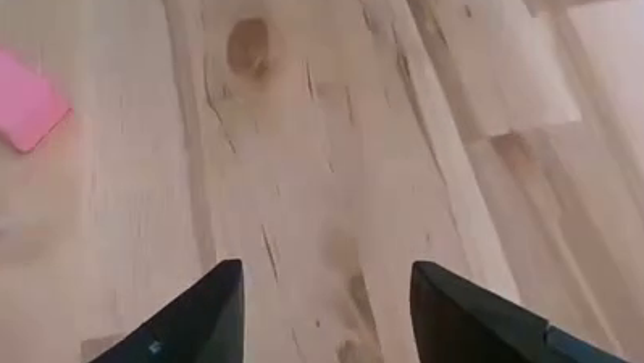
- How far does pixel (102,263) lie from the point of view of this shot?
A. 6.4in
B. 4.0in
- A
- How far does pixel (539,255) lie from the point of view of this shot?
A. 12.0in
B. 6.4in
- B
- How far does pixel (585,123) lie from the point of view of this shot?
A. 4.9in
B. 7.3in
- B
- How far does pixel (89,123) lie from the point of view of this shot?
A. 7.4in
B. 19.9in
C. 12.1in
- A
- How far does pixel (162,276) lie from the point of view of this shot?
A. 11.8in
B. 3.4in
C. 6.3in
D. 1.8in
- C
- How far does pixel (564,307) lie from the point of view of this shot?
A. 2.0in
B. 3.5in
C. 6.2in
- C
